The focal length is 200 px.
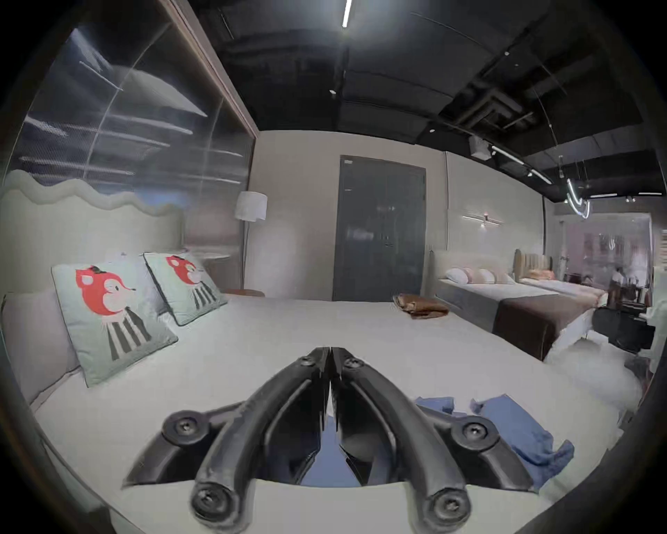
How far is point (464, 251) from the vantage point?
3040 mm

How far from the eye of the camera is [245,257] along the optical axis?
276.5cm

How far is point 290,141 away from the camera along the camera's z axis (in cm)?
269.9

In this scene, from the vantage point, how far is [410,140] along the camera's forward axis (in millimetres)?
2744

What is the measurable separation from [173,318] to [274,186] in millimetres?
2496

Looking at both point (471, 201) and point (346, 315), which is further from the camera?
point (471, 201)

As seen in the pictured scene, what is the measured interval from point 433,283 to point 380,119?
2634mm

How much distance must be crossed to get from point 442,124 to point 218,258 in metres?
4.338

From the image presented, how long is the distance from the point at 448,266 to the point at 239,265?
3.149 metres

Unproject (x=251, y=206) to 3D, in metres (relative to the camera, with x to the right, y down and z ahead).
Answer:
(-0.911, -0.660, 1.997)

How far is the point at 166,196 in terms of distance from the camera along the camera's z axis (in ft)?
3.455

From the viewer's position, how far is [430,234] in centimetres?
299.0

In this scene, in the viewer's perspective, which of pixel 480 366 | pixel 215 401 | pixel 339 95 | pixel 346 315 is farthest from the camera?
pixel 339 95

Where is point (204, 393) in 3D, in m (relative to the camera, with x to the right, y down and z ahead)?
(-0.325, 0.317, 0.357)

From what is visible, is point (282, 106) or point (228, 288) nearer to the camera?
point (228, 288)

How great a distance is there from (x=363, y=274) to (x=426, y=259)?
42.78 inches

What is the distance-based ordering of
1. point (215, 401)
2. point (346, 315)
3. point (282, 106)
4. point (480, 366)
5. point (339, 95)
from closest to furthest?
point (215, 401)
point (480, 366)
point (346, 315)
point (339, 95)
point (282, 106)

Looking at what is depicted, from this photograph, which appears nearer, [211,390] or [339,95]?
[211,390]

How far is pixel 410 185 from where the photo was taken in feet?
9.468

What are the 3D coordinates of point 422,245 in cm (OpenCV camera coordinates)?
(144.3, -34.6, 299.9)

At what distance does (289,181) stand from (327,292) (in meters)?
1.775

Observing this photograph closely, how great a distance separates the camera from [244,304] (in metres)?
1.110

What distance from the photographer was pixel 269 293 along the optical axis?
9.429 ft
